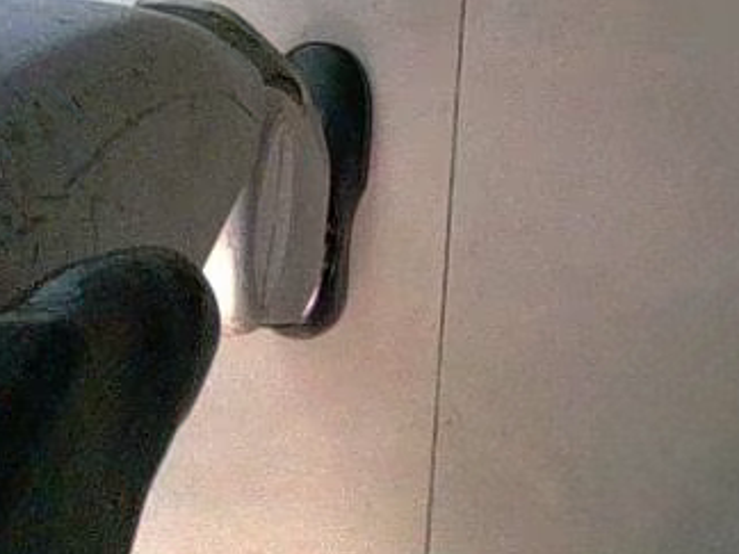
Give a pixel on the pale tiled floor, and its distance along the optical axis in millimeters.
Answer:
[678,153], 609 millimeters

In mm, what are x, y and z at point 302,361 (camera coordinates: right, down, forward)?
(-45, 55, 634)

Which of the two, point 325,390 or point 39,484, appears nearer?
point 39,484

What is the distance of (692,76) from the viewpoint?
600 millimetres

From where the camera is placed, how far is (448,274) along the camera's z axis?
2.047 ft

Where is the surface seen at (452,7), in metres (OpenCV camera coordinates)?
(0.055, -0.179, 0.593)

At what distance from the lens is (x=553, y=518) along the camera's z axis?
2.143 feet

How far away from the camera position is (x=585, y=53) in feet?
1.96

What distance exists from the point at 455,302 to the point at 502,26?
189 mm

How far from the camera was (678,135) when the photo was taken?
0.61 m

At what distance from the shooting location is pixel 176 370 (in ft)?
0.32

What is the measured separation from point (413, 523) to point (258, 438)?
0.403 feet

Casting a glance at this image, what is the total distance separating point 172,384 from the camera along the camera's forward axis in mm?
98

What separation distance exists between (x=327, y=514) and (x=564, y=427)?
0.17 m

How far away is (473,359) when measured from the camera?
634 millimetres

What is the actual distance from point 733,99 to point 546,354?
21.9cm

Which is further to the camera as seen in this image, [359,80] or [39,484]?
[359,80]

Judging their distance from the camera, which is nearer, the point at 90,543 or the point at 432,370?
the point at 90,543
